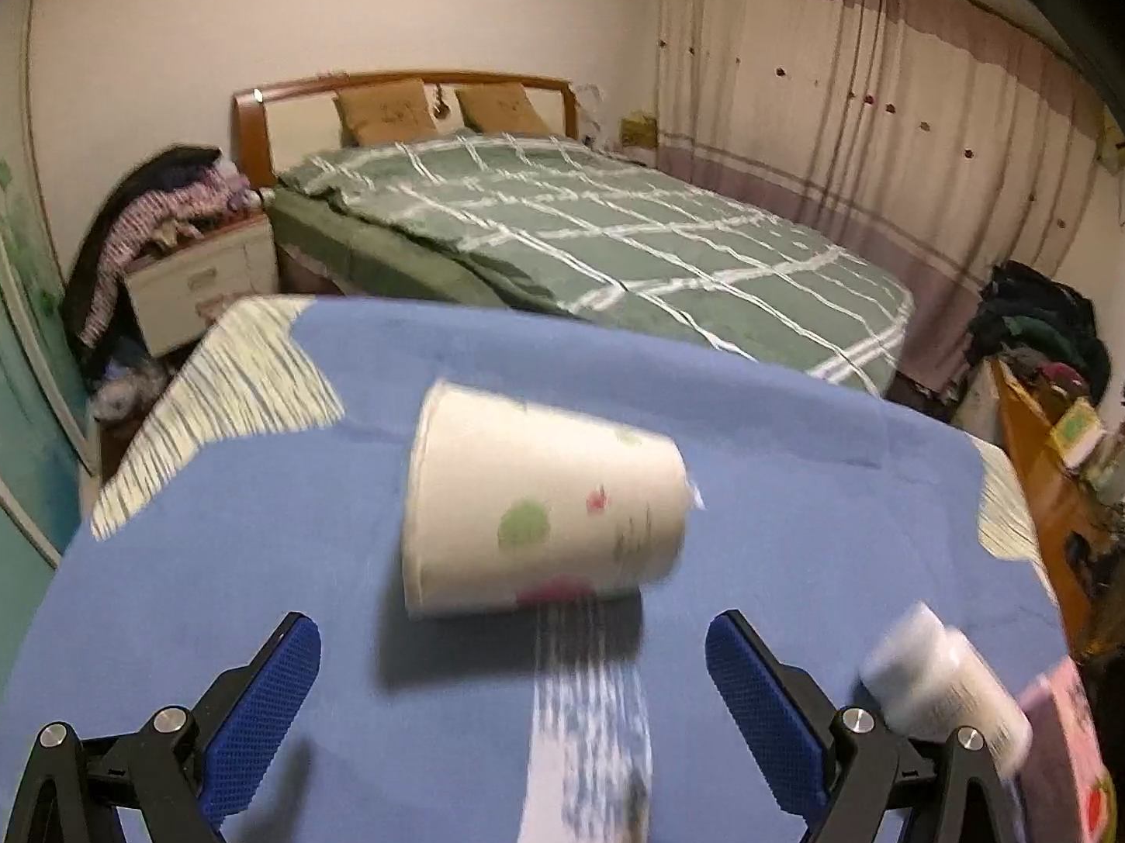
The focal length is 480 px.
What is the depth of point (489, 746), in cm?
13.1
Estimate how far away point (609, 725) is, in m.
0.14
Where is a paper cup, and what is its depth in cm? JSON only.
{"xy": [531, 504], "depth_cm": 13.5}
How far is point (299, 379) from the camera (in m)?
0.23
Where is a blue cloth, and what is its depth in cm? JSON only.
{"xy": [375, 837], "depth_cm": 10.8}
